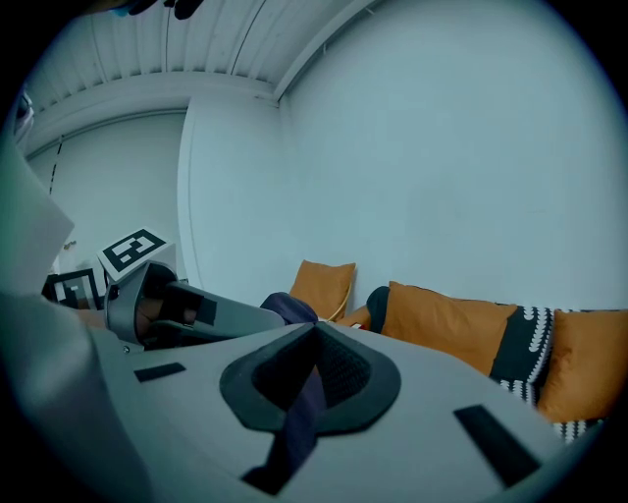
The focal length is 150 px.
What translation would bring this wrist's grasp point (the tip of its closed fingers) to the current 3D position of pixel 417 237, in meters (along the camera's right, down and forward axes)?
(0.510, -0.115, 0.542)

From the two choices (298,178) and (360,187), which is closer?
(360,187)

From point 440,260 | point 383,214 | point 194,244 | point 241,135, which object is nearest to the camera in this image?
point 440,260

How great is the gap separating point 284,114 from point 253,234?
1369mm

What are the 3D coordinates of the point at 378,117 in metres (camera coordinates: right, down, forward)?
(0.368, -0.779, 0.661)

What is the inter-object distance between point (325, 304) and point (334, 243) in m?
0.43

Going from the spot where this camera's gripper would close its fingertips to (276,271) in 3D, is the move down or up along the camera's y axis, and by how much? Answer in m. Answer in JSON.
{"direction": "down", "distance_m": 0.153}

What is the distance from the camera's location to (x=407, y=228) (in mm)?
684

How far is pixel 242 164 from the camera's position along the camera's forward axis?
45.87 inches

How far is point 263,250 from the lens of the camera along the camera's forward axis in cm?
129.9

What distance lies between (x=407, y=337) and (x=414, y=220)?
0.54m

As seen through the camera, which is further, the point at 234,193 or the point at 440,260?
the point at 234,193

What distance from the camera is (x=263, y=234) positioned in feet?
4.25

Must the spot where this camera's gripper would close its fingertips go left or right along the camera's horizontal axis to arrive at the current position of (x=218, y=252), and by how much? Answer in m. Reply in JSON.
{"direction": "left", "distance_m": 0.800}

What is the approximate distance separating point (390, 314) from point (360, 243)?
0.46 m

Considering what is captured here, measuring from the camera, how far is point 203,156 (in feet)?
3.21

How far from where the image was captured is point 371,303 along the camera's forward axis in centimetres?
81.9

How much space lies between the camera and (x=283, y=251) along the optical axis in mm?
1395

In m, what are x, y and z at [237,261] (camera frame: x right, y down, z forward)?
(-0.667, 0.104, 1.186)

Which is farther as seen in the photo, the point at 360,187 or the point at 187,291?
the point at 360,187

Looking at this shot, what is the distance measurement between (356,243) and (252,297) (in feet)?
3.32

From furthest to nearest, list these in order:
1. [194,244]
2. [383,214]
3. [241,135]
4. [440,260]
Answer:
[241,135] > [194,244] > [383,214] > [440,260]

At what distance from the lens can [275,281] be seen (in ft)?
4.45

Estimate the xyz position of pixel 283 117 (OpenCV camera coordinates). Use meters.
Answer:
(-0.360, -1.464, 1.299)

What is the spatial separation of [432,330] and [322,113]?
1.55 metres

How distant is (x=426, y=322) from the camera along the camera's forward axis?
0.45m

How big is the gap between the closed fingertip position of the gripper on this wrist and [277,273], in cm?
132.2
